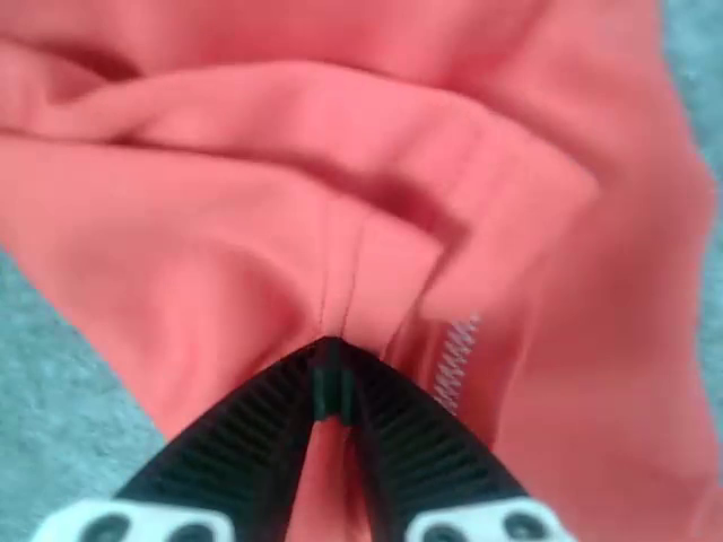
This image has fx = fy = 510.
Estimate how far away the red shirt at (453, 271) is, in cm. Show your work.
Real size ≈ 14.8 cm
Edge pixels: (22, 271), (699, 271)
Apparent size = 699 - 22 = 677 px
Depth = focal length × real size / apparent size = 510 × 14.8 / 677 = 11.1 cm
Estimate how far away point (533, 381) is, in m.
0.122
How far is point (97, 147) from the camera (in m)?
0.102
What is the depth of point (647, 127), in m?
0.098
